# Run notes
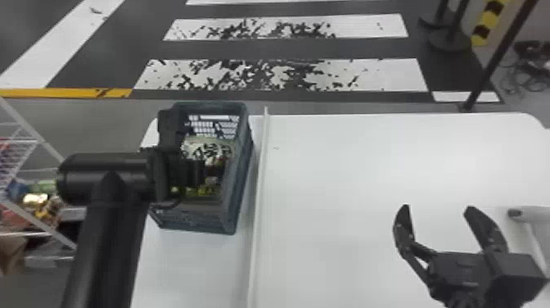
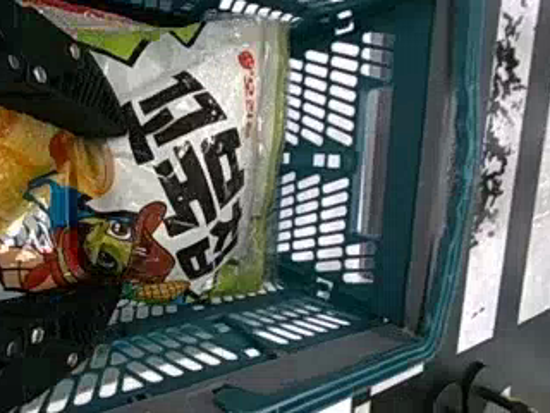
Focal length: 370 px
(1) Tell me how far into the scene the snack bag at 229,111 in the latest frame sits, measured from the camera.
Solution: 8.1 inches.
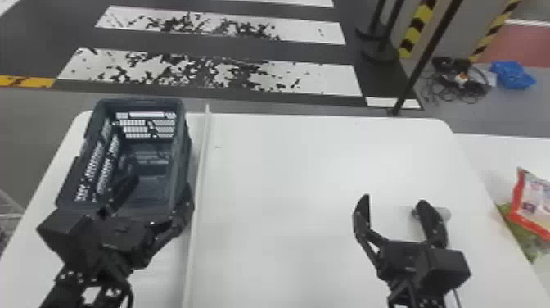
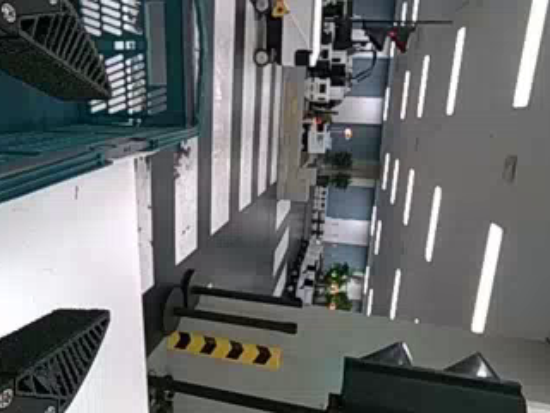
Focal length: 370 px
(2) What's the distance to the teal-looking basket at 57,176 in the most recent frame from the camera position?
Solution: 8.1 inches.
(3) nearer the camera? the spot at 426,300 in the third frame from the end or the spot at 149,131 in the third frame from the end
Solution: The spot at 149,131 in the third frame from the end.
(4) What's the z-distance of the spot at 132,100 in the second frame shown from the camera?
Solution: 7.0 inches.
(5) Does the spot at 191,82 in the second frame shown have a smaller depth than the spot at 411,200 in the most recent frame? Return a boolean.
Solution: True
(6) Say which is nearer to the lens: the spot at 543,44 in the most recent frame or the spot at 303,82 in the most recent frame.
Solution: The spot at 543,44 in the most recent frame.
